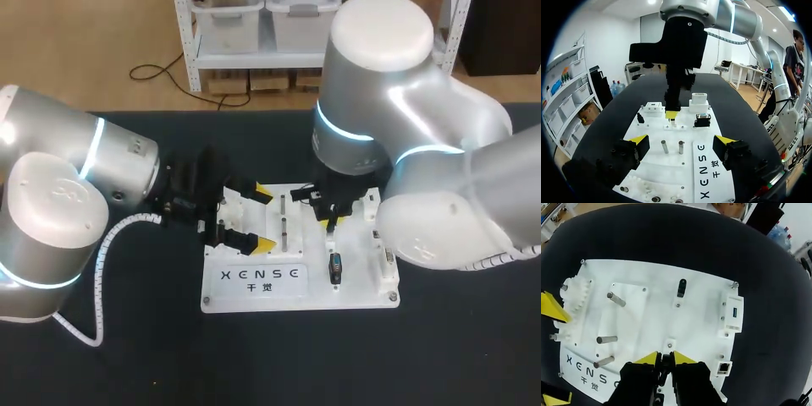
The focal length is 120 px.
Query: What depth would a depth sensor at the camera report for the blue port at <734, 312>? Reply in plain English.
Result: About 14.0 centimeters.
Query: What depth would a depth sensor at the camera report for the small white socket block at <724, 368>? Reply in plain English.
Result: About 12.7 centimeters.
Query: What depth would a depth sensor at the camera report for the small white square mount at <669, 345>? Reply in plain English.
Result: About 14.7 centimeters.
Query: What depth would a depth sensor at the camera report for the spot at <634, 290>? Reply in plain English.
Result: About 15.7 centimeters.
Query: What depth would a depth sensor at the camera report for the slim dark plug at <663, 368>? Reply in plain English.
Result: About 8.8 centimeters.
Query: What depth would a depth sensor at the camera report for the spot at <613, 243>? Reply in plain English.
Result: About 18.8 centimeters.
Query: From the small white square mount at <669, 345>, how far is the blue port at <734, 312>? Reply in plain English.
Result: Roughly 9.5 centimeters.
